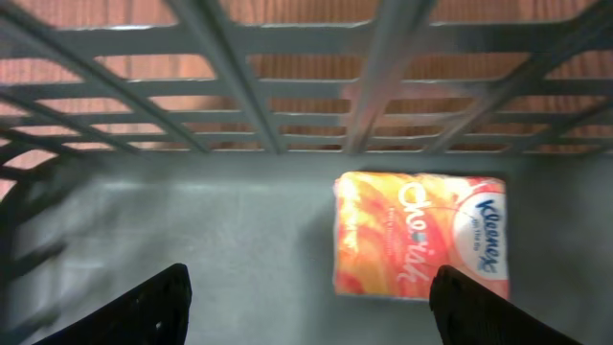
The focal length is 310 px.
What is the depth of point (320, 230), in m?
0.156
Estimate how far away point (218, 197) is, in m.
0.161
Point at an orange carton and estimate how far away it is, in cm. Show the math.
Position in the image: (420, 221)
Edges: (337, 235), (505, 237)
Size in pixels = sqrt((505 - 337)**2 + (237 - 235)**2) = 168 px
True size ~ 6.7 cm
Depth = focal length * true size / size in pixels = 310 * 6.7 / 168 = 12.4 cm
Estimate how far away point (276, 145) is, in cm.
13.3
